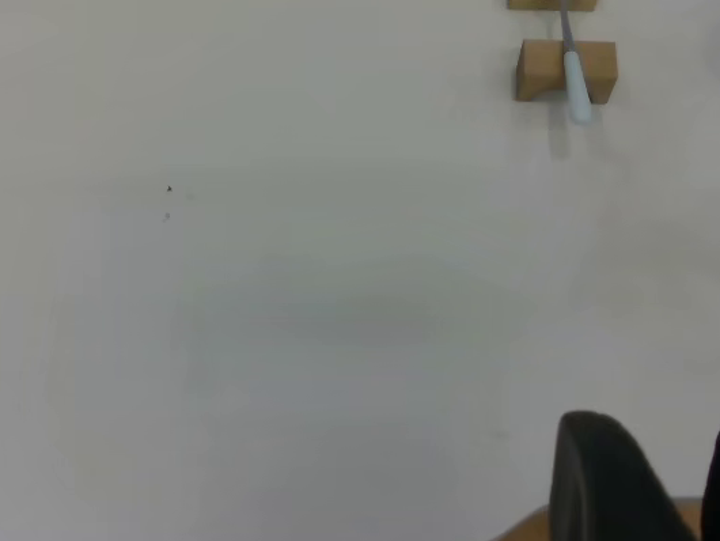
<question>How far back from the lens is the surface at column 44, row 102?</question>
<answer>591 mm, roughly.</answer>
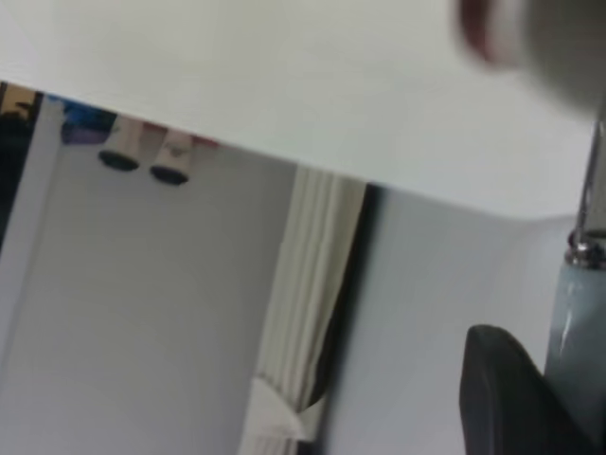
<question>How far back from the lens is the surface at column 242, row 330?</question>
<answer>1284 mm, roughly.</answer>
